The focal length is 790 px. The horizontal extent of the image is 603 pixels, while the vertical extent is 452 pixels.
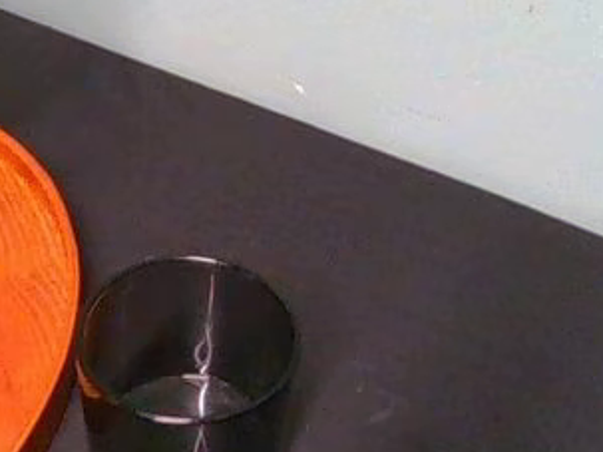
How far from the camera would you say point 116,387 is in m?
0.263

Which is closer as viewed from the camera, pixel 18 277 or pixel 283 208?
pixel 18 277

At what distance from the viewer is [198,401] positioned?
0.275m

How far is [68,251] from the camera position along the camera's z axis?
1.046 ft

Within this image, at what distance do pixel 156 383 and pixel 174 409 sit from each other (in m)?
0.013

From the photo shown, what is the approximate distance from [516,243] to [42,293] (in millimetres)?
208

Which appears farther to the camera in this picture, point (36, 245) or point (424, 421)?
point (36, 245)

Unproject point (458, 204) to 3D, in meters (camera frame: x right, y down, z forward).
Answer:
(0.073, -0.010, 0.385)

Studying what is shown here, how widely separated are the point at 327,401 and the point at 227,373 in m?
0.038

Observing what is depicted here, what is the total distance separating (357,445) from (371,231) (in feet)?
0.383

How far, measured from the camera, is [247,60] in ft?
1.404

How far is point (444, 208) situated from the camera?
38.1 cm

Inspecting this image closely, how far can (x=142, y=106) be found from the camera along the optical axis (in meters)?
0.431

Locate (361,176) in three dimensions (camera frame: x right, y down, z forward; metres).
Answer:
(0.028, -0.024, 0.396)

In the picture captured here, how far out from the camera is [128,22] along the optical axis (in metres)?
0.459

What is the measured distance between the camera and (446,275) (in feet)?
1.132

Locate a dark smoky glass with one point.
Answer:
(188,387)

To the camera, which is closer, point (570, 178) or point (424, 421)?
point (424, 421)
